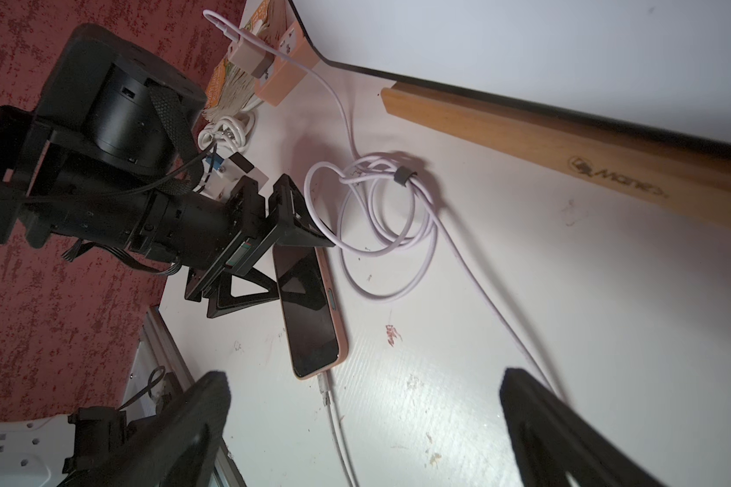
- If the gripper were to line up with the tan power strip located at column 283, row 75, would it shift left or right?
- Left.
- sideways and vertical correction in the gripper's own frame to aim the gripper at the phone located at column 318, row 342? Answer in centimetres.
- Left by 4 cm and down by 14 cm.
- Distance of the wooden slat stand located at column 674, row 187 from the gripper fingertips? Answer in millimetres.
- 137 mm.
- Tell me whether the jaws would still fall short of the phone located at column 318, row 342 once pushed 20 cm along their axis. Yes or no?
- No.
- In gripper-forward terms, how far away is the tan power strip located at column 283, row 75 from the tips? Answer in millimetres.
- 376 mm.
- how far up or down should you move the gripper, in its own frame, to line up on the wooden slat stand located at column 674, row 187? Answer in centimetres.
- Up by 5 cm.
